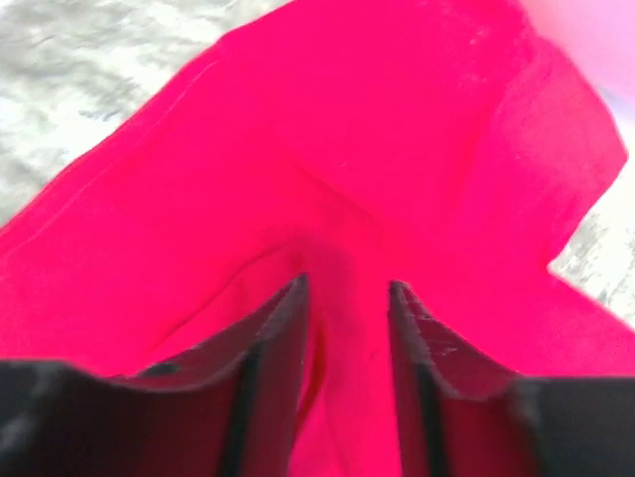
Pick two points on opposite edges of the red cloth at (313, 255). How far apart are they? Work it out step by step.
True span ≈ 20.7 cm
Opposite edges: (214, 46), (395, 426)
Apparent span = √((395 − 214)² + (426 − 46)²) = 421 px
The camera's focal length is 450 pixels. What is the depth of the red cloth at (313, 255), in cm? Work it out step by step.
Depth = focal length × true span ÷ apparent span = 450 × 20.7 ÷ 421 = 22.1 cm
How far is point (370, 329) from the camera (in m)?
0.231
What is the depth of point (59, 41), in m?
0.174
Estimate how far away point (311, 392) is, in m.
0.223
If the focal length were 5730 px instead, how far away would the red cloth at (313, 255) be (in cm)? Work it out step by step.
Depth = focal length × true span ÷ apparent span = 5730 × 20.7 ÷ 421 = 281.7 cm
